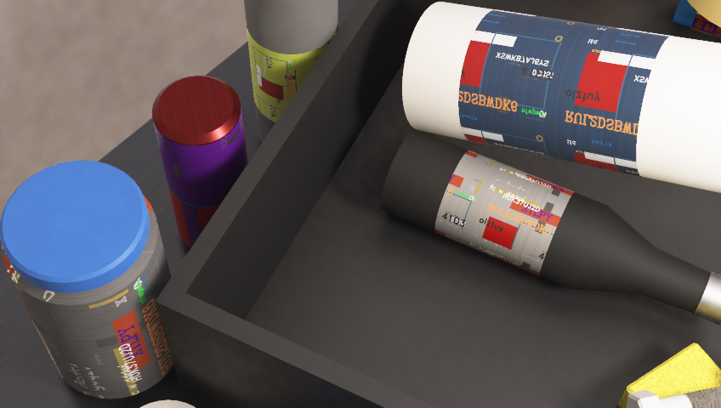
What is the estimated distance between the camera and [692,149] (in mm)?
632

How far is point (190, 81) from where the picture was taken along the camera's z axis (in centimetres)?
66.3

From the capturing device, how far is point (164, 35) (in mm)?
1249

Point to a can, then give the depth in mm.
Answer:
(199, 147), 644 mm

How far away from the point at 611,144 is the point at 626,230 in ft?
0.239

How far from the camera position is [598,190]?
2.568 ft

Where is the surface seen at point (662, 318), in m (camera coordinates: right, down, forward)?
(0.200, 0.076, 0.727)

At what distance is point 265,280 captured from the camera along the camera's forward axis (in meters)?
0.732

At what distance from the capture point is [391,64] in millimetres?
815

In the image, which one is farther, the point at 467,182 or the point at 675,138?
the point at 467,182

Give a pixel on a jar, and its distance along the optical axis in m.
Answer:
(90, 275), 0.571 m

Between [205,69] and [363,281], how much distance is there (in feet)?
2.242

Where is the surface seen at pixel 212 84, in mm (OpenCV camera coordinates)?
(-89, -72, 662)

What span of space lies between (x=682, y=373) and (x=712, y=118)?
0.523ft

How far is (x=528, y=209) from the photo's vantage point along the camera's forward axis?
0.703 m

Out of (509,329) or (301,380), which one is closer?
(301,380)

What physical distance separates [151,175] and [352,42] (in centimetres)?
18.7

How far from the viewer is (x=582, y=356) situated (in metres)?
0.711

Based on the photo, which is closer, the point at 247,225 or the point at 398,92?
the point at 247,225
